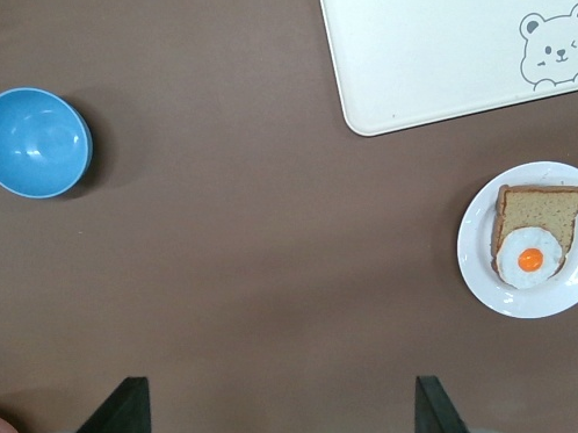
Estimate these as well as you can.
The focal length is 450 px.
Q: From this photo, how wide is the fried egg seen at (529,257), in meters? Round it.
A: 0.09m, roughly.
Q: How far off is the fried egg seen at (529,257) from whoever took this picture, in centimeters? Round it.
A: 62cm from the camera.
